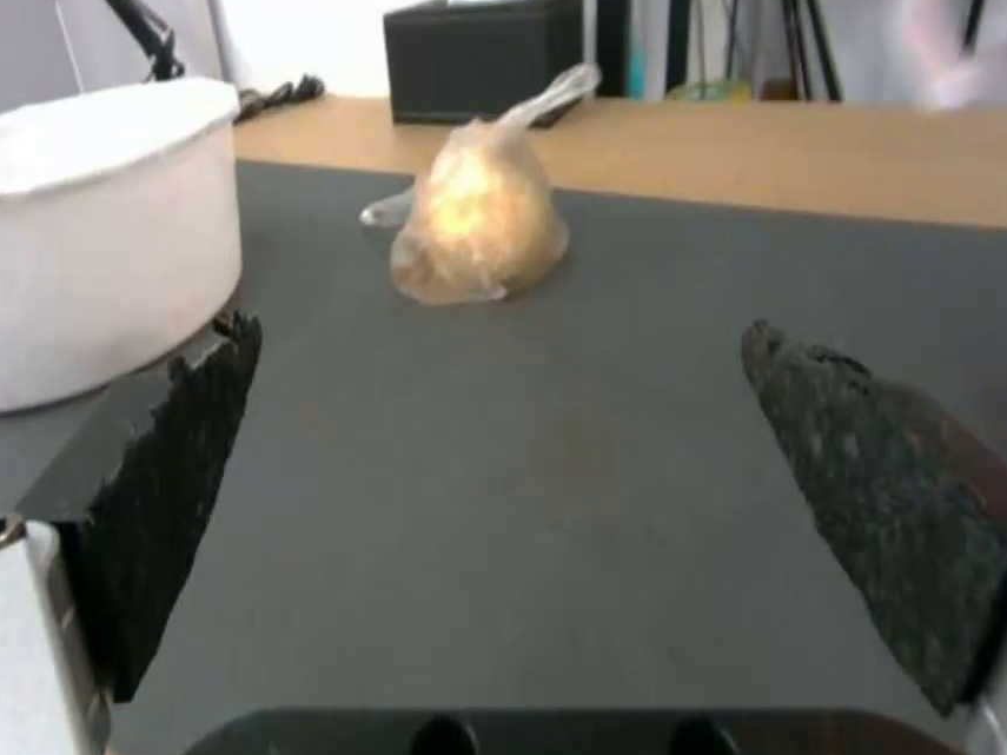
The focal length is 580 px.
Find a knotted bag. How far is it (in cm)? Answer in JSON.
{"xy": [481, 213], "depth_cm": 34.1}
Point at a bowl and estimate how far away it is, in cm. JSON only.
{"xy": [60, 231], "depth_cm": 27.2}
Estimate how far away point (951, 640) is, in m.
0.073
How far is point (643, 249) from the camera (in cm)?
38.7
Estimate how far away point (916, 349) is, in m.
0.277
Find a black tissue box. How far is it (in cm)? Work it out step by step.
Position in the image: (484, 54)
Edge pixels: (387, 69), (583, 47)
Apparent size = √((583 - 387)² + (69 - 47)²) = 197 px
Actual size ≈ 22.7 cm
Distance from the camera = focal length × actual size / apparent size = 580 × 22.7 / 197 = 66.8 cm
